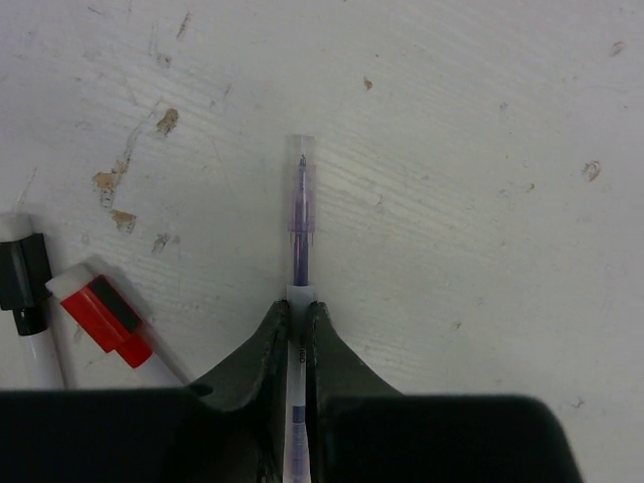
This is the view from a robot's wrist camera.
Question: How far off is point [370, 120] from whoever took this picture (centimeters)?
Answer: Looks like 14.2 cm.

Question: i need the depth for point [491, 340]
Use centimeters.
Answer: Roughly 16.5 cm from the viewpoint.

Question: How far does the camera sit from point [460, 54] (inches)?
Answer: Roughly 5.6 in from the viewpoint.

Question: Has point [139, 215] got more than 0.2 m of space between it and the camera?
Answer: Nope

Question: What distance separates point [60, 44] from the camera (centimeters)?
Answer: 12.5 cm or so.

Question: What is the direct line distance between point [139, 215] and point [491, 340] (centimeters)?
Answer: roughly 14.8 cm

